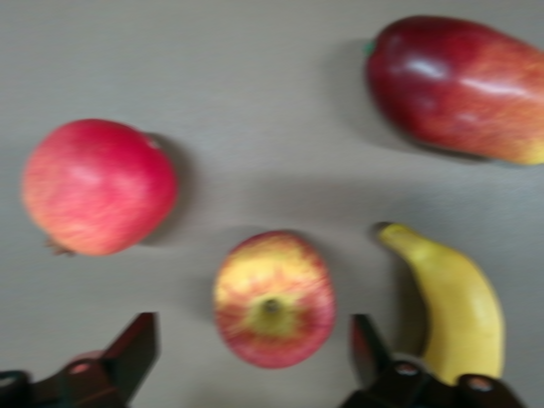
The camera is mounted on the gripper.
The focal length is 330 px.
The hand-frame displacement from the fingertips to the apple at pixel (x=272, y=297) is 9 mm to the right, 14 mm up and 9 mm forward.
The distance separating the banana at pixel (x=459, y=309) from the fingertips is 127 mm.
